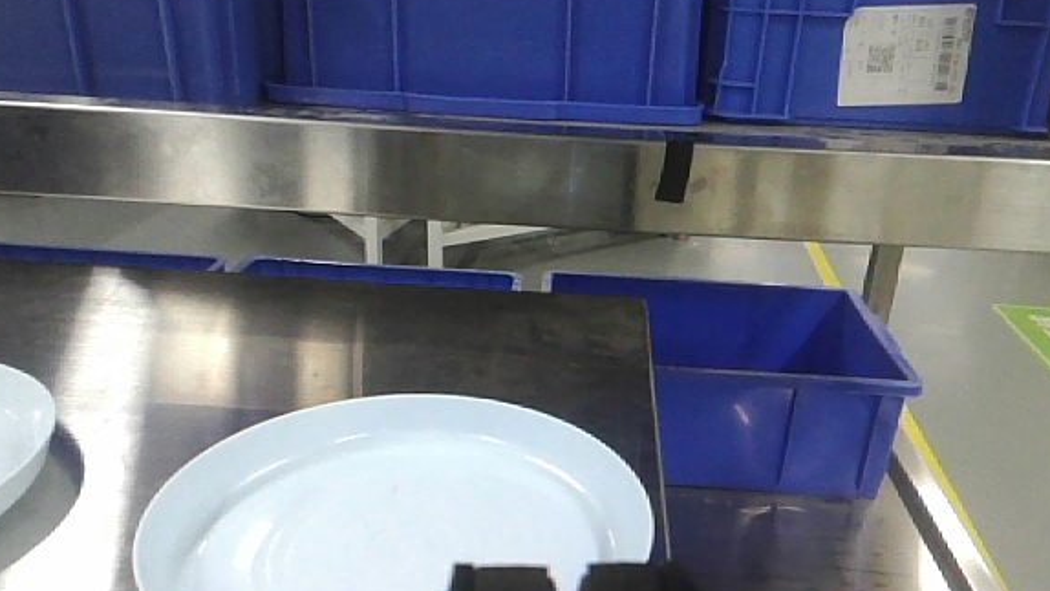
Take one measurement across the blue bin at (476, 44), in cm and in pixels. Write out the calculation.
Actual size ≈ 33.6 cm
Endpoints: (286, 42), (698, 48)
Size in pixels = √((698 − 286)² + (48 − 42)²) = 412 px
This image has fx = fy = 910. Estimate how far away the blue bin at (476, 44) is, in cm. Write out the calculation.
Distance = focal length × actual size ÷ size in pixels = 910 × 33.6 ÷ 412 = 74.2 cm
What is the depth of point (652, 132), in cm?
60.0
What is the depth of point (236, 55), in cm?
68.1
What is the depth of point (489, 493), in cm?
39.5
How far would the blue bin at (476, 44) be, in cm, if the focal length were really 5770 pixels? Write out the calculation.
Distance = focal length × actual size ÷ size in pixels = 5770 × 33.6 ÷ 412 = 470.6 cm
